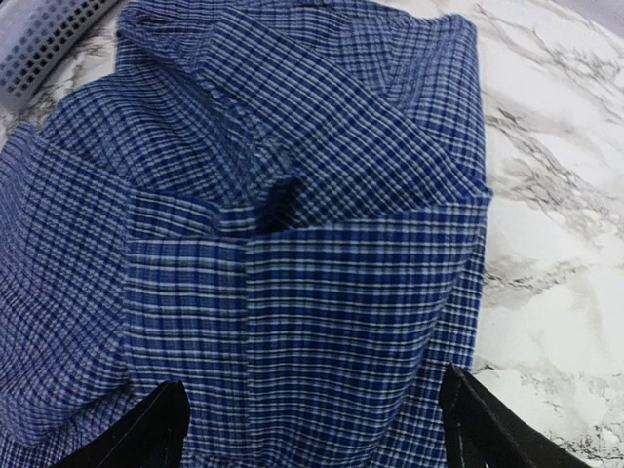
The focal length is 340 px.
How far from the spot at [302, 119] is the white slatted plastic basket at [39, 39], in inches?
Around 11.6 in.
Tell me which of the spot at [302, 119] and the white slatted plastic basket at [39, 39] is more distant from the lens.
The white slatted plastic basket at [39, 39].
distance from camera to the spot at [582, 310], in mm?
Around 137 mm.
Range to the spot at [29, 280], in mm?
Around 149 mm.
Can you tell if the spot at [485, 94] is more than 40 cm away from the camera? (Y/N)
N.
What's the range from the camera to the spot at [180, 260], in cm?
Around 11.4 cm.
